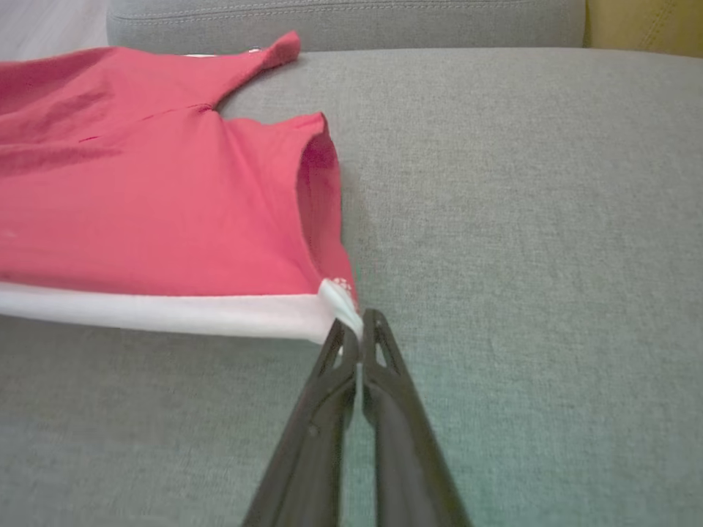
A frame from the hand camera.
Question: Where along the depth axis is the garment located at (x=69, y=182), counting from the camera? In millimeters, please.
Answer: 209 millimeters

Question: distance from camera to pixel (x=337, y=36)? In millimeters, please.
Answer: 392 millimeters

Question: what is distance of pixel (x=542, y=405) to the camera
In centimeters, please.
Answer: 14.8 centimeters

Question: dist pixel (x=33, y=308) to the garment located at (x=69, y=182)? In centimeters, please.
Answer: 9.1 centimeters

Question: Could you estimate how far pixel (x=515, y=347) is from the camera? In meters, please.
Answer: 0.159 meters

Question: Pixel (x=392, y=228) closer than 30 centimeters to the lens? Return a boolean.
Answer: True

